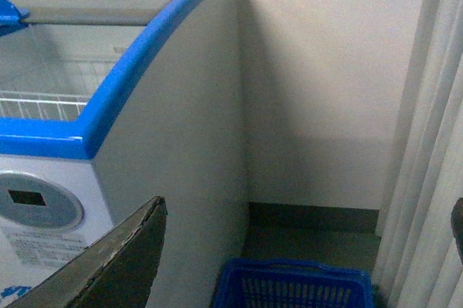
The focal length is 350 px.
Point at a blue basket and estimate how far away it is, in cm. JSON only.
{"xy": [295, 303], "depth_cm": 80.4}
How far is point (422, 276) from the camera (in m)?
0.627
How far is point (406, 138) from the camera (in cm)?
80.3
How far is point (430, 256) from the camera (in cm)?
60.2
